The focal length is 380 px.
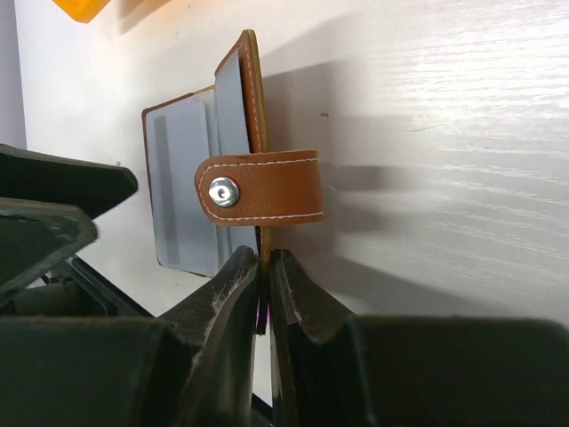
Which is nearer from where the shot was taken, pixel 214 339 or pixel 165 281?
pixel 214 339

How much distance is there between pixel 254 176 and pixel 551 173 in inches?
3.14

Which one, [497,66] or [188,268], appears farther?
[188,268]

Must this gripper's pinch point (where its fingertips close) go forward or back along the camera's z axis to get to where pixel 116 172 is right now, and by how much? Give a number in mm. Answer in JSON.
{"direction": "forward", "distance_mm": 51}

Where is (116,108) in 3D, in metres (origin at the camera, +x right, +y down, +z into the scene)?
(-0.133, -0.084, 0.298)

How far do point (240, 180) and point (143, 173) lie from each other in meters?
0.184

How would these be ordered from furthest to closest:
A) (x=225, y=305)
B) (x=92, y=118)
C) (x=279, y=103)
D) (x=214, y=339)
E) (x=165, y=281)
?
(x=92, y=118) → (x=165, y=281) → (x=279, y=103) → (x=225, y=305) → (x=214, y=339)

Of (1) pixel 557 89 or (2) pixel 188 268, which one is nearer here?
(1) pixel 557 89

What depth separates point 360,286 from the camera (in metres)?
0.148

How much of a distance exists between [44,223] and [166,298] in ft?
0.448

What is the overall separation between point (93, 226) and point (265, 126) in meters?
0.076

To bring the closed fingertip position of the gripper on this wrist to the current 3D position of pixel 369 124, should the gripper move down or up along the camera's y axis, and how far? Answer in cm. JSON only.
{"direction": "up", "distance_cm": 4.9}

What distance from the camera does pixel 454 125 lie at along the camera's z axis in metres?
0.118

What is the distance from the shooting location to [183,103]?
201 mm

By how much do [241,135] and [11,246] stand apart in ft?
0.313

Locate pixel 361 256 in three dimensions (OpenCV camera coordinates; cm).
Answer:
(2.9, 1.6, 14.7)

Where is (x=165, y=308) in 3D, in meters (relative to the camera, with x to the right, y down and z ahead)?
(-0.084, 0.067, 0.269)

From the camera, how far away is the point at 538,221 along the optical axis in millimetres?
105

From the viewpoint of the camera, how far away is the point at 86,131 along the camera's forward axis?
35.5 centimetres

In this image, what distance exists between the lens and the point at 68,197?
7.89 inches

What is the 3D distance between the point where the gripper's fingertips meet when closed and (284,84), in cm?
7.6

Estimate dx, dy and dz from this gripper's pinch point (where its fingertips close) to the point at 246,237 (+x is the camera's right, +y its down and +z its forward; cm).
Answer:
(-0.7, -0.8, 0.8)

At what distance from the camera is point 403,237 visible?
133 millimetres

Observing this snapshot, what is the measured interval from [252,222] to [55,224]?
0.256 feet

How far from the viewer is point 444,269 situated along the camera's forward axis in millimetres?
124

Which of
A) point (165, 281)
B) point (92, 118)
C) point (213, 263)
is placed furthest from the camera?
point (92, 118)

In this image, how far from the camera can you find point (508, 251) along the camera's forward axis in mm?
110
